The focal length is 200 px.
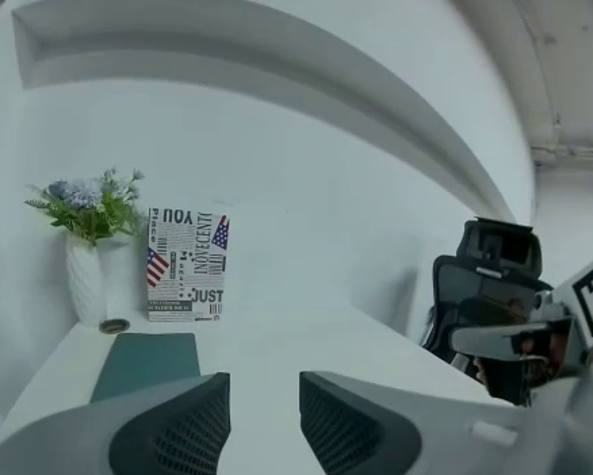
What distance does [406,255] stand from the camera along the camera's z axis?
855 millimetres

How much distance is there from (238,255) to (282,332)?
22.4 centimetres

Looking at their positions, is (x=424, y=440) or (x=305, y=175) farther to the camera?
(x=305, y=175)

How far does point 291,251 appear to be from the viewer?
585mm

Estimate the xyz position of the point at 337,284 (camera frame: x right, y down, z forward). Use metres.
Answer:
(0.142, 0.157, 0.682)

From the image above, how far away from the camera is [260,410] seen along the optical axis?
20.9 centimetres

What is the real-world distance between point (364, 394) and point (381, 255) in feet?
2.482

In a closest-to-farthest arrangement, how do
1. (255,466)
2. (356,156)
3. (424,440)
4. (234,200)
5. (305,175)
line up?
(424,440) → (255,466) → (234,200) → (305,175) → (356,156)

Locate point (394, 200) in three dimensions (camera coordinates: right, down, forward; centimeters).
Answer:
(37.5, -14.6, 77.6)

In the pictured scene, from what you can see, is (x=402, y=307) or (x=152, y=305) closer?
(x=152, y=305)

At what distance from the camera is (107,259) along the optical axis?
1.157 feet

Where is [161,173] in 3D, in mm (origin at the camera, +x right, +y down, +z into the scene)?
(-299, -158, 408)

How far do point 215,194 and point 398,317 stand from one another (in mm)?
937

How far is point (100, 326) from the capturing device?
0.927 feet

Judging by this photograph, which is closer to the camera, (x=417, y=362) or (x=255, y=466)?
(x=255, y=466)

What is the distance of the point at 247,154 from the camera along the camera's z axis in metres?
0.501

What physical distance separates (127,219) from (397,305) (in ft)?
3.355

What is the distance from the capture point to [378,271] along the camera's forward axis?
774 millimetres

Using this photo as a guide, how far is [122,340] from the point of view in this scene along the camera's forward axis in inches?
10.05

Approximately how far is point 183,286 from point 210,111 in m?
0.423

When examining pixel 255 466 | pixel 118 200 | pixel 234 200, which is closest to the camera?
pixel 255 466

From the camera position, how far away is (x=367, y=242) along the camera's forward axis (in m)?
0.726

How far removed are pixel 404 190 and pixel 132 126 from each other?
2.962 feet
